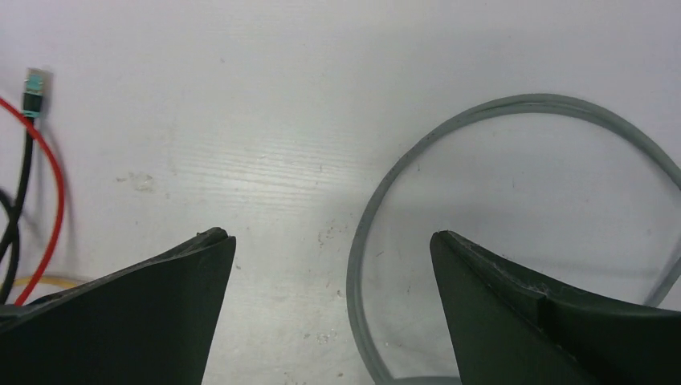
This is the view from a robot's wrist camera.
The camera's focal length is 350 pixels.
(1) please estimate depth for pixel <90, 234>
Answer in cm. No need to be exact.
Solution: approx. 32 cm
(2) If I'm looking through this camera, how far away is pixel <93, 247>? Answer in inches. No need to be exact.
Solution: approx. 13 in
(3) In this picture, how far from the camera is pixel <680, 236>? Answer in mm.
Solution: approx. 283 mm
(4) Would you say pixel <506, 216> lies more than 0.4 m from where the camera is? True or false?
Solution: false
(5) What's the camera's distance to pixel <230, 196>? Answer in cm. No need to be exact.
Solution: approx. 31 cm
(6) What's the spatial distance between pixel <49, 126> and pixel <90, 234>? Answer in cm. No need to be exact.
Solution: approx. 11 cm
